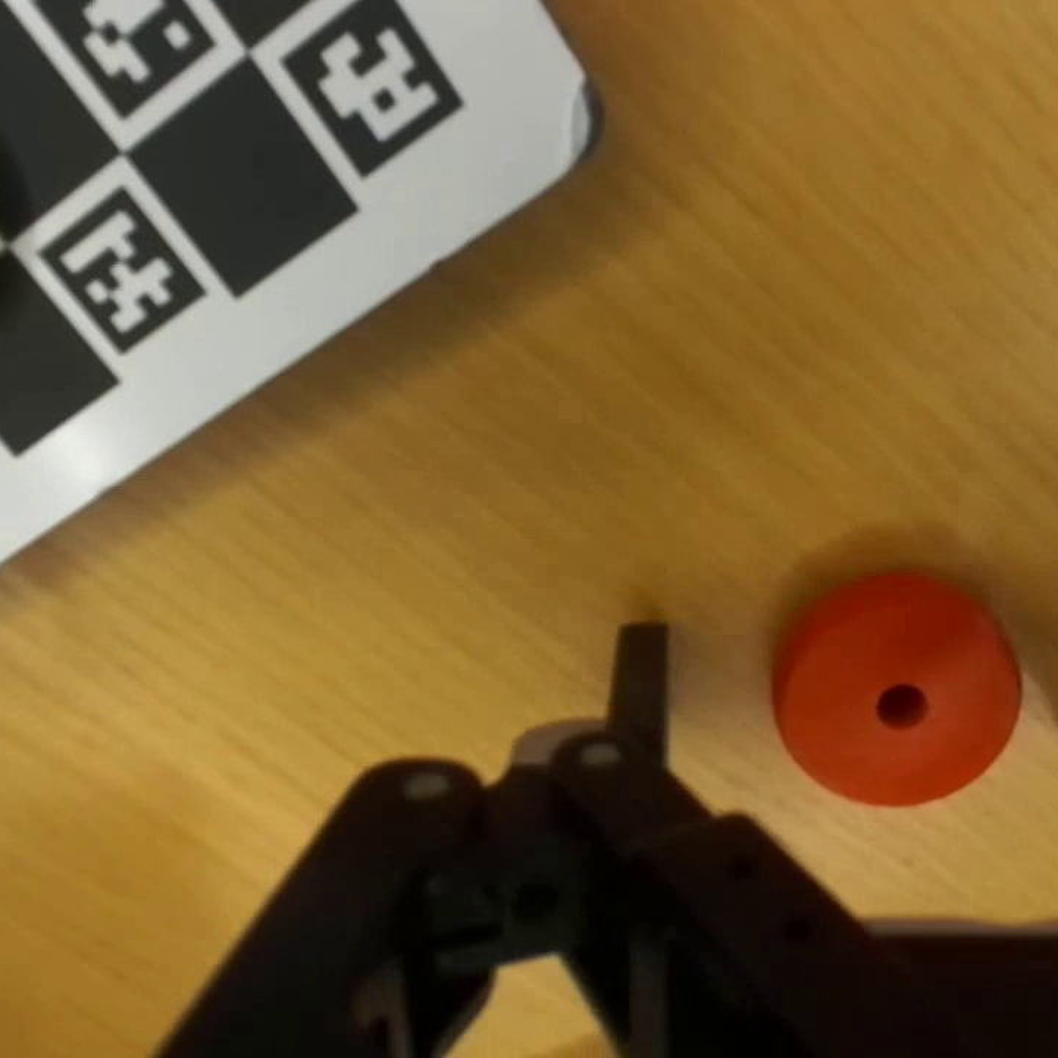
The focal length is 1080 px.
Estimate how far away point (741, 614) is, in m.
0.165
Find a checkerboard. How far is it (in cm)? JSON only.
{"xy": [235, 156], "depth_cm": 12.5}
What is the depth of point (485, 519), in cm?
16.0
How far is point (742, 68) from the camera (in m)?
0.137
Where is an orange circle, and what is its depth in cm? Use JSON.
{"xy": [894, 666], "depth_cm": 15.8}
